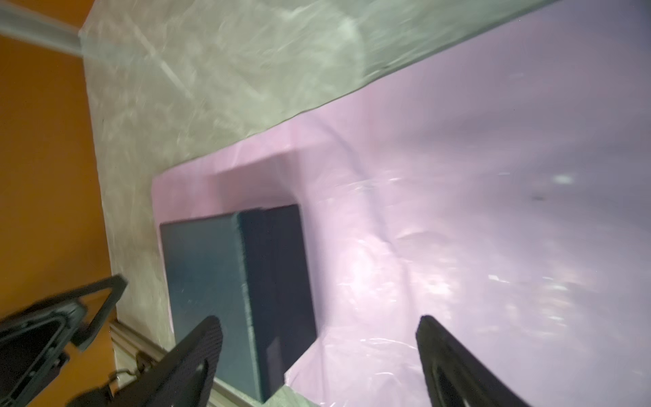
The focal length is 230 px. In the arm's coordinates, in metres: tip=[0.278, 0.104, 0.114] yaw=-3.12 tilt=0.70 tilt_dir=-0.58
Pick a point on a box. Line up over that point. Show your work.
Box: pixel (204, 275)
Where the gripper would land: (391, 254)
Error right in the image ~ -0.131 m
Error up in the image ~ -0.020 m
Image right, in the arm's axes = (cos(yaw), sin(yaw)) = (cos(-3.12), sin(-3.12)) = (-1.000, -0.022)
Image up, in the arm's axes = (-sin(yaw), cos(yaw)) = (0.022, -1.000)
Move = error right * image right + error up * image up = -0.131 * (-1.000, -0.022) + (-0.020) * (0.022, -1.000) = (0.131, 0.023) m
Target = tip + move = (0.278, 0.104) + (0.131, 0.023) = (0.409, 0.127) m
Length of the move = sqrt(0.131**2 + 0.023**2) = 0.133 m
Lined up to begin with (within 0.02 m)? 0.133 >= 0.02, so no
